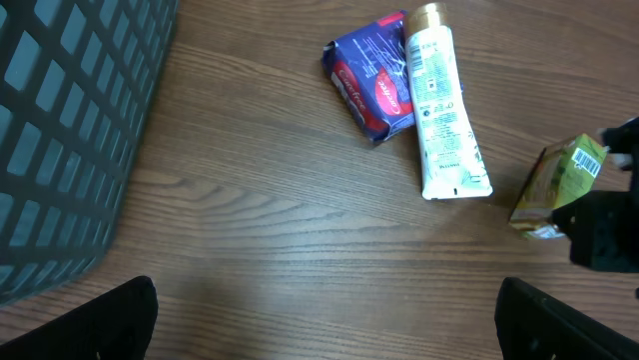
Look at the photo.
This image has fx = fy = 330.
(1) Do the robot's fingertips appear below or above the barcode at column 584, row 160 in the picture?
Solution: below
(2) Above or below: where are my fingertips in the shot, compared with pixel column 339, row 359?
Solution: above
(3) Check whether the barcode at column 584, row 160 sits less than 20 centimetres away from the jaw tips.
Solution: no
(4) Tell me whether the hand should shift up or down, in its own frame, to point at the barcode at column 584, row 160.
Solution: down
